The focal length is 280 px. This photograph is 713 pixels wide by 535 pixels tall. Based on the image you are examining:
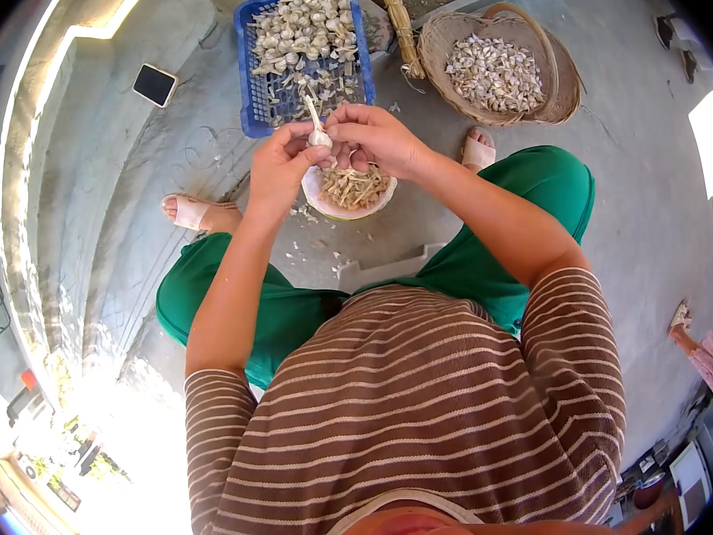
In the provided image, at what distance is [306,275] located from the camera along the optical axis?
906mm

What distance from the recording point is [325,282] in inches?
35.80

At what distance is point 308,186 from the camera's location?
1.962 ft

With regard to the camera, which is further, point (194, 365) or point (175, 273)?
point (175, 273)

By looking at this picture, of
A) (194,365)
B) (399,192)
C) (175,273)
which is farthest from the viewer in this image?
(399,192)

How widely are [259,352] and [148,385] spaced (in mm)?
2008

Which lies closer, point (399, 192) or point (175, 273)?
point (175, 273)

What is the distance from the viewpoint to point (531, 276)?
11.09 inches

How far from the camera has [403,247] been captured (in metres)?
0.867

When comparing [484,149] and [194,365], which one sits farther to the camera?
[484,149]

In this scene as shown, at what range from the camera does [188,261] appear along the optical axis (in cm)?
39.0

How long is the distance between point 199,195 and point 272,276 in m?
0.362

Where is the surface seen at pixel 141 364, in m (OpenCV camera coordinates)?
(-1.514, 0.666, 1.407)

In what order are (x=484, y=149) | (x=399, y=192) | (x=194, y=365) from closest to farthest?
1. (x=194, y=365)
2. (x=484, y=149)
3. (x=399, y=192)

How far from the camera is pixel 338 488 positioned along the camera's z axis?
16.1 cm

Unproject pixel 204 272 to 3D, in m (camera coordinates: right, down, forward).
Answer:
(-0.246, 0.006, 0.397)

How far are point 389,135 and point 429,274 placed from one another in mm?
278

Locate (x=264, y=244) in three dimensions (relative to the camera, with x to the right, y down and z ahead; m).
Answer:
(-0.105, -0.027, 0.304)

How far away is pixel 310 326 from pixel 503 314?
13.21 inches

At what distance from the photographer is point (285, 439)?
0.197m

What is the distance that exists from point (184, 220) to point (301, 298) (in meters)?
0.429

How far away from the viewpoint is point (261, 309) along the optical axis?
42.5 centimetres

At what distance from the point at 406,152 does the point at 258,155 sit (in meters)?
0.160
